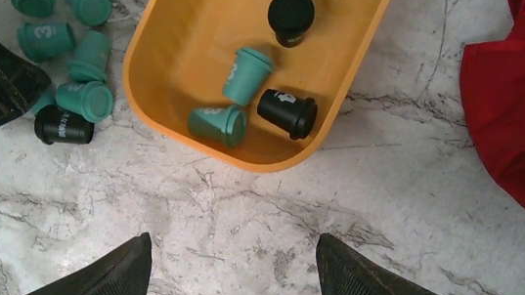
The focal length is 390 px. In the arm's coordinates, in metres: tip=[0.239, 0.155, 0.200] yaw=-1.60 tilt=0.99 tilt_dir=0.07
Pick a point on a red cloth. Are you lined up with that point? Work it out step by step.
Red cloth: at (505, 73)
Spot straight below the gripper: (266, 244)
Error right in the picture ~ 0.188 m
Error up in the picture ~ 0.130 m
Picture right, in the arm's axes = (cos(yaw), sin(yaw)) = (cos(-1.60), sin(-1.60)) = (-0.029, -1.000)
Picture up, in the arm's axes = (-sin(yaw), cos(yaw)) = (1.000, -0.029)
Move = error right * picture right + error up * picture up = 0.188 * (-0.029, -1.000) + 0.130 * (1.000, -0.029) = (0.125, -0.192) m
New position = tip + move = (0.239, 0.155) + (0.125, -0.192) = (0.364, -0.037) m
Length of the move = sqrt(0.125**2 + (-0.192)**2) = 0.229 m
Lined up (within 0.02 m)? 0.229 >= 0.02, so no
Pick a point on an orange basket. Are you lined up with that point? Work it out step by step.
Orange basket: at (208, 8)
Spot straight below the gripper: (266, 244)
Error right in the picture ~ -0.048 m
Error up in the picture ~ 0.213 m
Picture right, in the arm's axes = (cos(yaw), sin(yaw)) = (cos(-1.60), sin(-1.60)) = (-0.029, -1.000)
Picture up, in the arm's axes = (-sin(yaw), cos(yaw)) = (1.000, -0.029)
Move = error right * picture right + error up * picture up = -0.048 * (-0.029, -1.000) + 0.213 * (1.000, -0.029) = (0.214, 0.042) m
New position = tip + move = (0.239, 0.155) + (0.214, 0.042) = (0.453, 0.197) m
Length of the move = sqrt(0.214**2 + 0.042**2) = 0.218 m
Lined up (within 0.02 m)? 0.218 >= 0.02, so no
